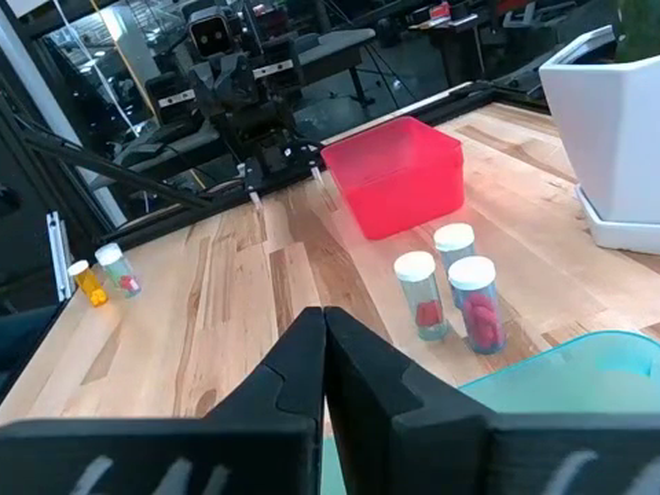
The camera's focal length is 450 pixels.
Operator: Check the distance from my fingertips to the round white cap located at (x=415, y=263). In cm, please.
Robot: approx. 20.6 centimeters
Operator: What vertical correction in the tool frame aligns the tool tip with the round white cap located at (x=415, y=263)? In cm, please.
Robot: down 5.9 centimeters
